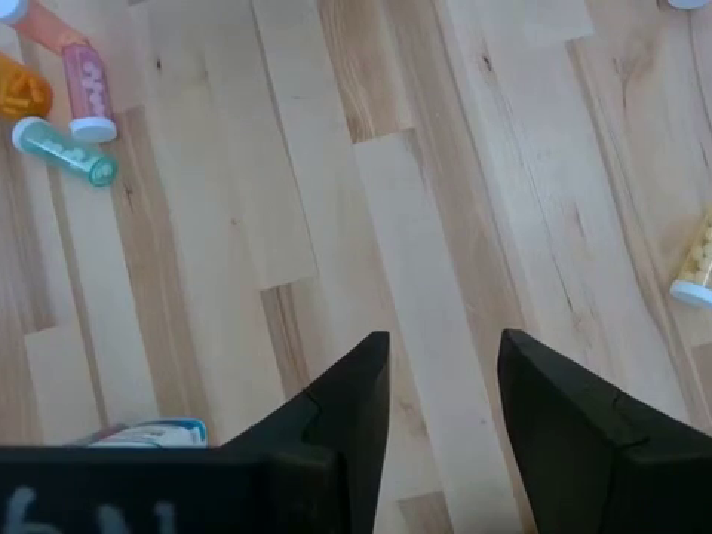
[request] At what distance from the camera does pixel (420, 57) appear? No need to be exact.
[reply] The camera is 324 millimeters from pixel (420, 57).
[request] Find the depth of pixel (52, 206). No need to be exact.
[reply] Roughly 364 millimeters from the viewpoint.
[request] distance from camera to pixel (628, 132)? No need to be exact.
[reply] Roughly 298 millimeters from the viewpoint.
[request] What distance is pixel (238, 281) from the camera at? No need to be exact.
[reply] Looks like 338 millimeters.
[request] How far off is pixel (64, 73) from whoever took this picture? No need to be exact.
[reply] That's 355 millimeters.
[request] Any idea how far pixel (20, 281) is from pixel (420, 57)? No need to be exact.
[reply] Roughly 327 millimeters.
[request] Let me know the depth of pixel (313, 77). No need to be exact.
[reply] Estimated at 337 millimeters.
[request] So how far is pixel (52, 206) from pixel (238, 281)? No need to be exact.
[reply] Straight line: 150 millimeters.
